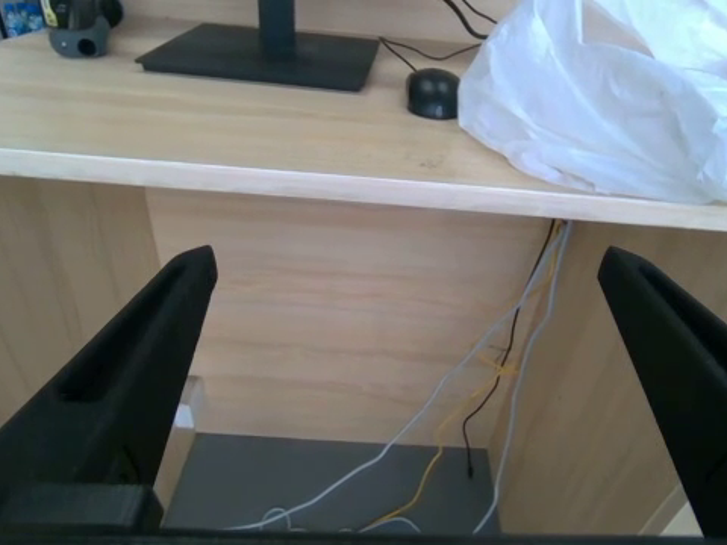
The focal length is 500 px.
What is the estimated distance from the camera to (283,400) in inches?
45.30

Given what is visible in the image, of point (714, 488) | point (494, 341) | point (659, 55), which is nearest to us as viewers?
point (714, 488)

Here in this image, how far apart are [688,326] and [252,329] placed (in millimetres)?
983

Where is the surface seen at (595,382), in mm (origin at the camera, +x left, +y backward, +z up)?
(-347, -730, -165)

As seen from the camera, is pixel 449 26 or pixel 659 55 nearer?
pixel 659 55

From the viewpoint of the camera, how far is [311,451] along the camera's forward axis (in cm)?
117.8

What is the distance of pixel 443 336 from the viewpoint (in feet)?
3.340

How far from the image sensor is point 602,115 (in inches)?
12.31

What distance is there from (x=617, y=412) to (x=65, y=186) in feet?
2.622

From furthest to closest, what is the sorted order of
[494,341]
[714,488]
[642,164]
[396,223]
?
1. [494,341]
2. [396,223]
3. [642,164]
4. [714,488]

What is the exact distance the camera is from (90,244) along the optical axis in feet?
2.341

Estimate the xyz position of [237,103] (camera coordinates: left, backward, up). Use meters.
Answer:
(0.115, -0.454, 0.152)

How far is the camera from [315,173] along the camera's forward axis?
1.163ft

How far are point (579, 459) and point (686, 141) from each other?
65.3cm

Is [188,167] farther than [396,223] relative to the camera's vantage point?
No

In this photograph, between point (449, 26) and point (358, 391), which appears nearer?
point (449, 26)

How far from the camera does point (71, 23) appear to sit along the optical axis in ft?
1.729

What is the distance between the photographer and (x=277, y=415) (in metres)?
1.183

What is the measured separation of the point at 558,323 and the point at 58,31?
0.812m

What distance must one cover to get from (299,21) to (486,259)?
50.1cm

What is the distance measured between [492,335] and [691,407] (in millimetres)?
933

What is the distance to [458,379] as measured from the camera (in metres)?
1.082

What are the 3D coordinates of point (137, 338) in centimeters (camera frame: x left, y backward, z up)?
(4.5, -9.8, -1.3)
